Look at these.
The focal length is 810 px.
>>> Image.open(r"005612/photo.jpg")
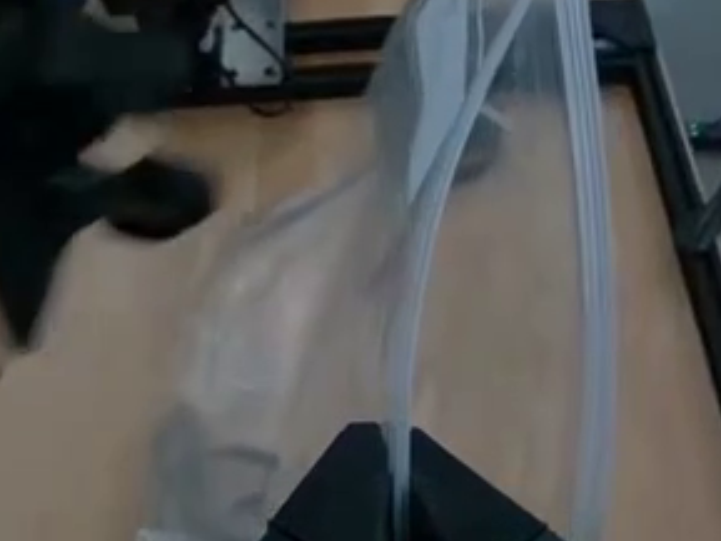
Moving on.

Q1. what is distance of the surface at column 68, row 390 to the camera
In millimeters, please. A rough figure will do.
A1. 538 millimeters

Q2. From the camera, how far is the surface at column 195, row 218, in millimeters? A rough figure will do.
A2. 425 millimeters

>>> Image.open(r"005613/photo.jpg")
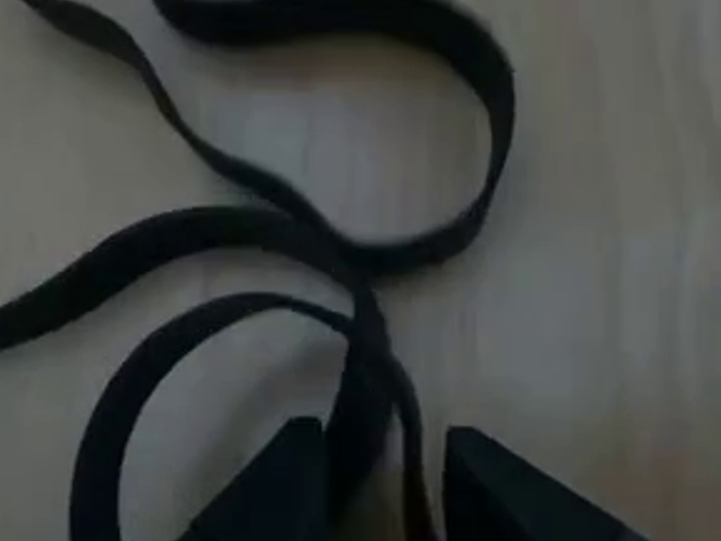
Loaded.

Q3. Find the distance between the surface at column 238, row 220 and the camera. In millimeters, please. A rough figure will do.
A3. 127 millimeters

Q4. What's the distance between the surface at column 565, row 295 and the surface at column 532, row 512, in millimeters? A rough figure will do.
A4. 53 millimeters

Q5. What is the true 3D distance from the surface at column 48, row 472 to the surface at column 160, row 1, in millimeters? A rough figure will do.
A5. 82 millimeters

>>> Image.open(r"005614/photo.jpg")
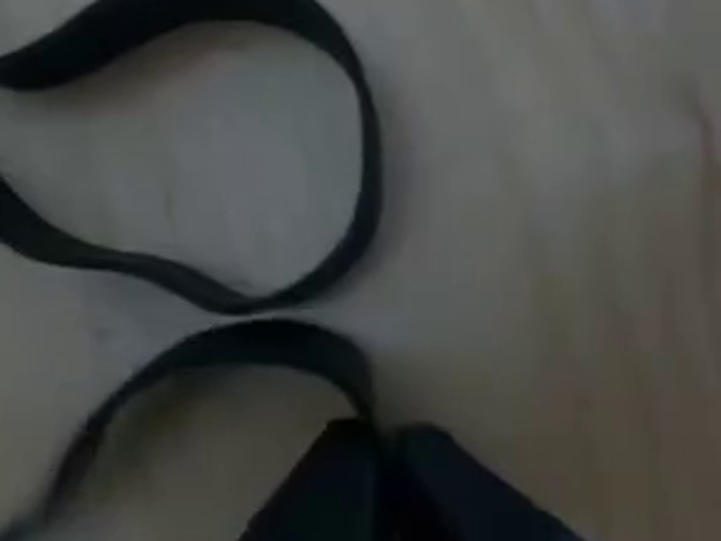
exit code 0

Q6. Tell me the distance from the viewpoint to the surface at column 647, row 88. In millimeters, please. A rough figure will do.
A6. 101 millimeters

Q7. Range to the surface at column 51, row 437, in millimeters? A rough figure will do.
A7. 116 millimeters

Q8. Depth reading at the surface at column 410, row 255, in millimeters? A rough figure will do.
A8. 106 millimeters

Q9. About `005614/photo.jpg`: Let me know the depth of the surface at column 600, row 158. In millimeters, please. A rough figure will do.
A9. 102 millimeters

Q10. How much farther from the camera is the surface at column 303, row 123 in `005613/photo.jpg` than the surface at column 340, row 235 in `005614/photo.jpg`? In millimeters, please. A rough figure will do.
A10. 29 millimeters

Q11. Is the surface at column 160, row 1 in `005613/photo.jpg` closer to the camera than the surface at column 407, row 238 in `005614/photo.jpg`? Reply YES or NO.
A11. NO

